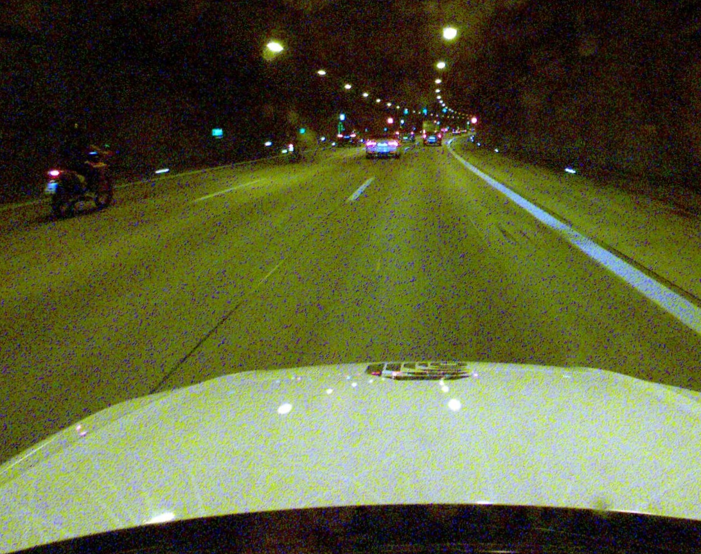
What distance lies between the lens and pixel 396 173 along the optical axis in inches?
860

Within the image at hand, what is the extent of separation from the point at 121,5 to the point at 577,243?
62.7ft

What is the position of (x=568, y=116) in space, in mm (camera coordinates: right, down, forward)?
(8507, -5995, 22989)

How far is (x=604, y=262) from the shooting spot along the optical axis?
6.85 meters

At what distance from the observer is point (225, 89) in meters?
32.6

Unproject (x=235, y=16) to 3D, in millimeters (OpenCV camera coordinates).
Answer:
(-4037, -8816, 20721)

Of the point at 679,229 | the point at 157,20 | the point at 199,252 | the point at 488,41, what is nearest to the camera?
the point at 199,252

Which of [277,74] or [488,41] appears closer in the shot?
[488,41]

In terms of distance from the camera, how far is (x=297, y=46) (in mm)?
24265

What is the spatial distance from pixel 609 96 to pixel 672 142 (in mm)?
4744

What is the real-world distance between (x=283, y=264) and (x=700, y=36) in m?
9.83

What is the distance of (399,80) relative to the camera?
42732 mm

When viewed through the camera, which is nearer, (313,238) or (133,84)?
(313,238)

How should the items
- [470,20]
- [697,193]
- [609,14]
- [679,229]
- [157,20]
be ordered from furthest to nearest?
[157,20] > [470,20] > [609,14] > [697,193] > [679,229]

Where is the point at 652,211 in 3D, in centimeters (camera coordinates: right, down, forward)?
(538, -108, 1069)

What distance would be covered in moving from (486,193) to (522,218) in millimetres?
4182

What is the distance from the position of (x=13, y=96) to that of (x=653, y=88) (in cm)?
1610

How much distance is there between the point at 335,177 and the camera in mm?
19834

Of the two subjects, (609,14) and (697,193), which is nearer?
(697,193)

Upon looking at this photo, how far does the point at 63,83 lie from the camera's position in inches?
718

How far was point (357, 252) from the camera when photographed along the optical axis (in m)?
7.91

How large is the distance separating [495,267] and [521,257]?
2.23 feet

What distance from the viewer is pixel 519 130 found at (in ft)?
116
